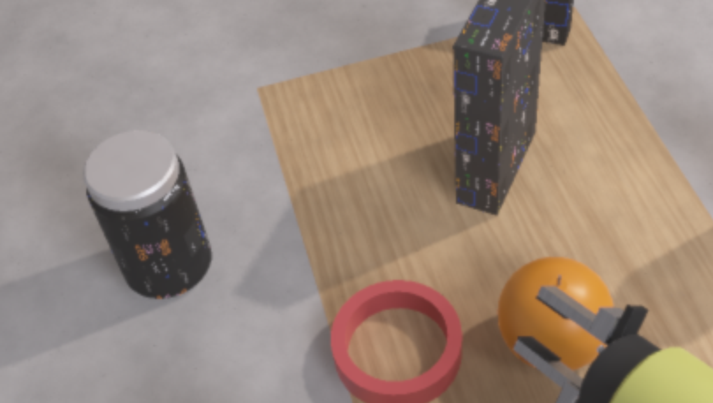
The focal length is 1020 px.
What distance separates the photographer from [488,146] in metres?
0.783

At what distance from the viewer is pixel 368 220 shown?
855 mm

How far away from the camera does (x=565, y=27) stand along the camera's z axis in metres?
0.944

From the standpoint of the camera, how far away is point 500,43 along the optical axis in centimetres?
71.3

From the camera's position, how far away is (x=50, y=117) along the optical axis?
37.94 inches

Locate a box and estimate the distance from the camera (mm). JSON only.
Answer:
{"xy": [497, 85], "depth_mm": 727}

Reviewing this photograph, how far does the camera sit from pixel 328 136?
0.918 meters

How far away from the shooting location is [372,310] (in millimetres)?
793

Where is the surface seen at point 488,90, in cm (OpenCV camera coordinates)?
(9.6, -8.0, 73.5)

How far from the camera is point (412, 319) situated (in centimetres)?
79.2
